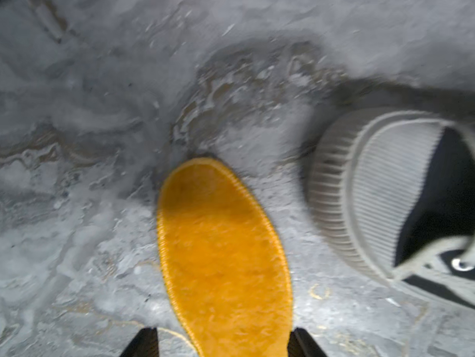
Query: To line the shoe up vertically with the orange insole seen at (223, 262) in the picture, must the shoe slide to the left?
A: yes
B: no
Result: A: yes
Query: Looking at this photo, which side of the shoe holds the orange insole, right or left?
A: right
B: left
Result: B: left
